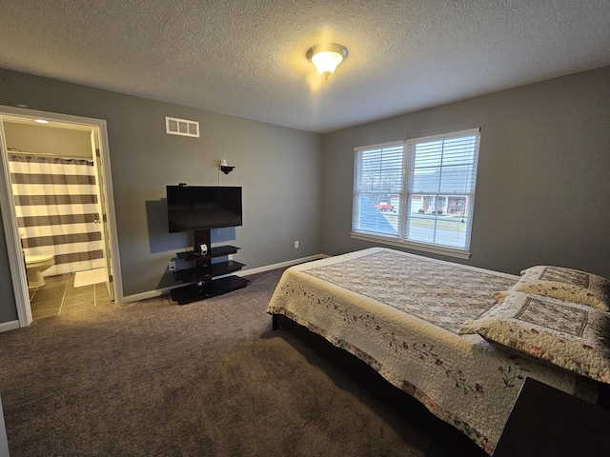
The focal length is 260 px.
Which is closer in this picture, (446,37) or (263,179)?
(446,37)

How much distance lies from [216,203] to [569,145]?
148 inches

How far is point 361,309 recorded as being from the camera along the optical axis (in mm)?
1743

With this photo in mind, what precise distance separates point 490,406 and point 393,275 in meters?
1.21

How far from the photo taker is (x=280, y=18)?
163 centimetres

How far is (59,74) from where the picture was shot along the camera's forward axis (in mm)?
2383

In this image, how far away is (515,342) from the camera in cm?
108

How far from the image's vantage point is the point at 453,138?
3135mm

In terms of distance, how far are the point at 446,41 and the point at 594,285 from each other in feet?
6.32

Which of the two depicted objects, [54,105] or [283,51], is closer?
[283,51]

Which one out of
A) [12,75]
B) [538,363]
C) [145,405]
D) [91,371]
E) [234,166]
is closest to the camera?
[538,363]

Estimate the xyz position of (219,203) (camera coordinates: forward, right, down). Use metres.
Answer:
(3.38, -1.13, -0.33)

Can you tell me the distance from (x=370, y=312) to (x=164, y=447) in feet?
4.52

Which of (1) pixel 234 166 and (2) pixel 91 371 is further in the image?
(1) pixel 234 166

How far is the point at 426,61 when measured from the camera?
2.12 metres

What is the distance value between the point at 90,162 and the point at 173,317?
337 cm

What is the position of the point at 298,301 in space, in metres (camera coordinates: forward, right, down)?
(2.25, -0.05, 0.64)

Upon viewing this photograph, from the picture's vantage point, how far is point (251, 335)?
2.44 meters

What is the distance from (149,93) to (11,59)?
1018 millimetres

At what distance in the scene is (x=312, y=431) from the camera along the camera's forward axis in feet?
4.82

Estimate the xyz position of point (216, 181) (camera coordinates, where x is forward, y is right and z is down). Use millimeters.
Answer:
(3627, -1251, -669)

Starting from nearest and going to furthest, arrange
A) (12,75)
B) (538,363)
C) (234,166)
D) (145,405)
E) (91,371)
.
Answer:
(538,363), (145,405), (91,371), (12,75), (234,166)

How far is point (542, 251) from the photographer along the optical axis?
2586 millimetres
